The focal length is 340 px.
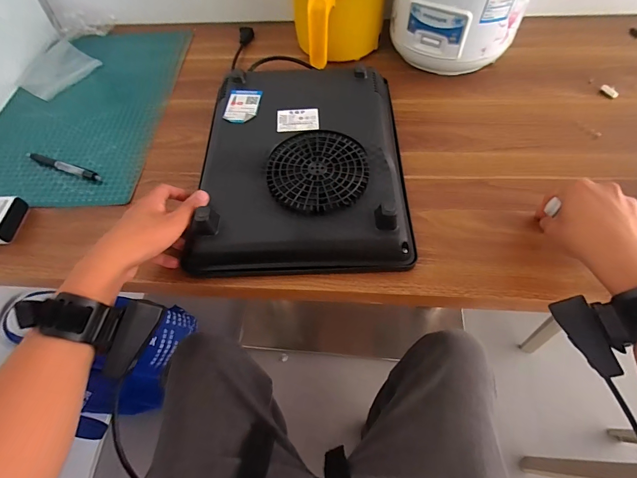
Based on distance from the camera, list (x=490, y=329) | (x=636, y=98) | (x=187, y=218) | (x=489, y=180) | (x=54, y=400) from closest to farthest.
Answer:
(x=54, y=400), (x=187, y=218), (x=489, y=180), (x=636, y=98), (x=490, y=329)

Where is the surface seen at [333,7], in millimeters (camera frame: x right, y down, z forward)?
(24, -361, 535)

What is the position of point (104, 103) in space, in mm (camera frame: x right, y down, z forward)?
(-376, -239, 605)

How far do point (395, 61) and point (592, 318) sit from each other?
20.66 inches

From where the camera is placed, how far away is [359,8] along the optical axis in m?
0.557

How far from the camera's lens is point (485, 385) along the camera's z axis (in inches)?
18.78

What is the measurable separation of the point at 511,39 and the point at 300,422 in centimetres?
103.5

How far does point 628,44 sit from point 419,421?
2.515ft

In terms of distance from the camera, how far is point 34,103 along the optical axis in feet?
1.991

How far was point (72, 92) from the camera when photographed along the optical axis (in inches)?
24.71

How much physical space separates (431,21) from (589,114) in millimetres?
279

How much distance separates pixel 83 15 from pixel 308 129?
60.1cm

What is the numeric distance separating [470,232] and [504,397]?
0.851 metres

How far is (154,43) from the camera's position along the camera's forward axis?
0.702 m

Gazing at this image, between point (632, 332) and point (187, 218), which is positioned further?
point (187, 218)

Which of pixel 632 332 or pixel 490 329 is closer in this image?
pixel 632 332

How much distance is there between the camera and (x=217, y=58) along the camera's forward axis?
0.668 meters

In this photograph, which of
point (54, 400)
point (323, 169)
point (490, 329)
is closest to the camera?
point (54, 400)

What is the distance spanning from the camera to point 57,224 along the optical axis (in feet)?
1.588

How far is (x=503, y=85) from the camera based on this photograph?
57.9 centimetres

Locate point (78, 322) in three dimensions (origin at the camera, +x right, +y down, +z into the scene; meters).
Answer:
(-0.198, 0.069, 0.284)

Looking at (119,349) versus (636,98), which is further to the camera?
(636,98)

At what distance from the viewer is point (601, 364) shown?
29.6 centimetres
